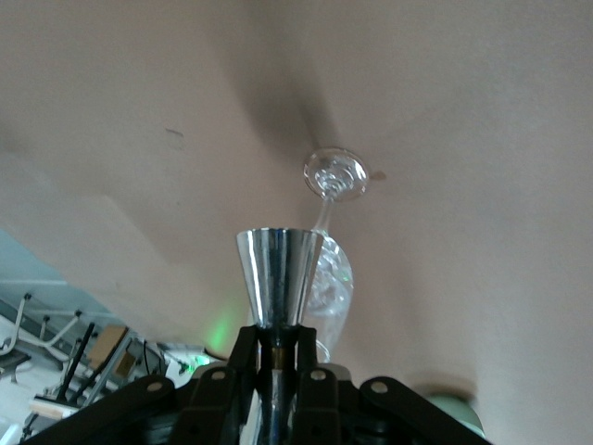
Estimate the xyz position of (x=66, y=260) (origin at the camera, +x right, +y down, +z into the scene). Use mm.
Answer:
(-462, 68, 705)

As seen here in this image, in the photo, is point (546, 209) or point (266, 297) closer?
point (266, 297)

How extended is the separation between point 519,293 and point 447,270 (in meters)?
0.095

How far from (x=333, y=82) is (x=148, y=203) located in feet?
1.052

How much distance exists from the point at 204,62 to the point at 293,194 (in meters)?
0.166

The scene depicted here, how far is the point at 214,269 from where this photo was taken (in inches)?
23.08

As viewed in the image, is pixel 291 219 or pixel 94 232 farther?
pixel 94 232

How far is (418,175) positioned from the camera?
355mm

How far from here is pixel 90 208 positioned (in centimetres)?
54.3

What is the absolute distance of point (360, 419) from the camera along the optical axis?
0.107 m

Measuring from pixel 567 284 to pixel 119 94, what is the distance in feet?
1.775

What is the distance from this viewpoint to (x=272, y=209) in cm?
44.4

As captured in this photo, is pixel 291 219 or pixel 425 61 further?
pixel 291 219

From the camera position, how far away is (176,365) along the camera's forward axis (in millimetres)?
923

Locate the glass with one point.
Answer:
[332, 283]

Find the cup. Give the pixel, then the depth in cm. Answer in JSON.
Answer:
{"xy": [278, 274], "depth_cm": 14.7}

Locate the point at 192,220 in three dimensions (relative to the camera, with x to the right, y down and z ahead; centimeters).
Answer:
(-15.0, -0.9, 50.4)

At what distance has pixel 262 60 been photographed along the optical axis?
0.308 meters

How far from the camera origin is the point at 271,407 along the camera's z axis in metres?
0.139
